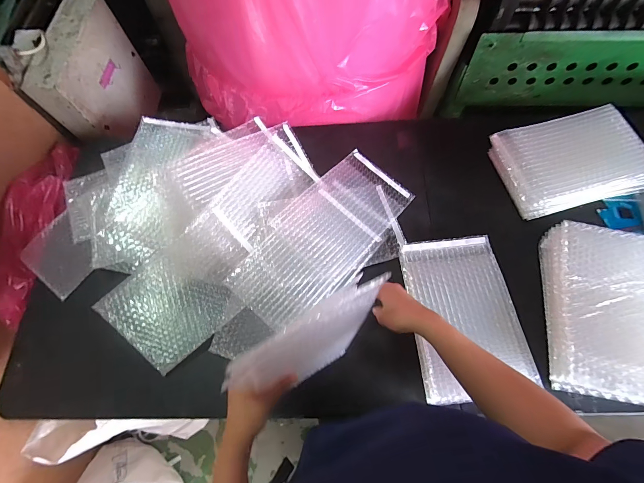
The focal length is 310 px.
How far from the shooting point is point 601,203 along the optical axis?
716 millimetres

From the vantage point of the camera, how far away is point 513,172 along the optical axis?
2.196ft

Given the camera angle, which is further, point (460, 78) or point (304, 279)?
point (460, 78)

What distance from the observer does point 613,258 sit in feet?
1.92

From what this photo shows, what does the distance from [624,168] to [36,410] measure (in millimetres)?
1305

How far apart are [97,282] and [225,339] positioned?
13.54 inches

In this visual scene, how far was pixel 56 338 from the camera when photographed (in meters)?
0.68

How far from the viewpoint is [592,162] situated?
66.6cm

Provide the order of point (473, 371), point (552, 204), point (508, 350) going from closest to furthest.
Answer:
1. point (473, 371)
2. point (508, 350)
3. point (552, 204)

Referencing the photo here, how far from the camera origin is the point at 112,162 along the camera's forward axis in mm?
784

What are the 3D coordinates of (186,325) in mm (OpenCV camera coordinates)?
(-266, 166, 617)

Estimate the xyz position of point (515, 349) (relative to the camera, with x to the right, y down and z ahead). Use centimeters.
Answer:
(35.1, 19.7, 57.0)

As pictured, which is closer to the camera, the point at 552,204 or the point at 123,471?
the point at 552,204

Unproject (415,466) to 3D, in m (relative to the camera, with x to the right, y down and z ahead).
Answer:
(0.082, 0.197, 0.275)

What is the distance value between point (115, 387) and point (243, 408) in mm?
405

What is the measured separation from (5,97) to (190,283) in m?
0.63

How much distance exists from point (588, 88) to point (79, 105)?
1349 mm

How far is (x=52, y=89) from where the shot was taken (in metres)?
0.74

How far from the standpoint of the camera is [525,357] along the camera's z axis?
0.57 meters

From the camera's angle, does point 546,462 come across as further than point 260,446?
No

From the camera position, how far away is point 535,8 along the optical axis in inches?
29.46

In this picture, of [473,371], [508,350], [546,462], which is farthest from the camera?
[508,350]

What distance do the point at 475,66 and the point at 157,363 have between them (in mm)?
1027
